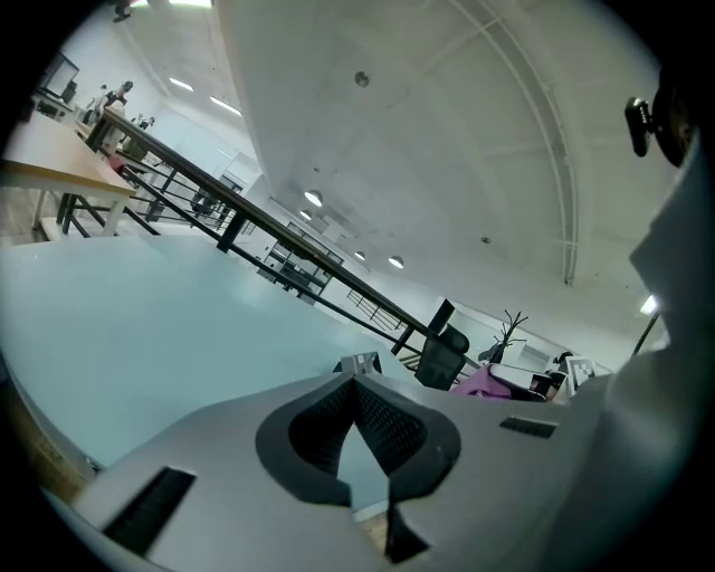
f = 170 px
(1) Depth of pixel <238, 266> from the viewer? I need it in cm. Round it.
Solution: About 64 centimetres.
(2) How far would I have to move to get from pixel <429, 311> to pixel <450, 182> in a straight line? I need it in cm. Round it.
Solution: Around 366 centimetres, point to point.
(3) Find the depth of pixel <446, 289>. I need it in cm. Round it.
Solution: The depth is 520 centimetres.
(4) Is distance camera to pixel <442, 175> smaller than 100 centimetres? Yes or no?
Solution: no
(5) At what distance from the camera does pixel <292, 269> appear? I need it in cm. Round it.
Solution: About 689 centimetres from the camera.
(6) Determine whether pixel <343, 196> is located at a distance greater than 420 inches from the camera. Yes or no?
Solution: no
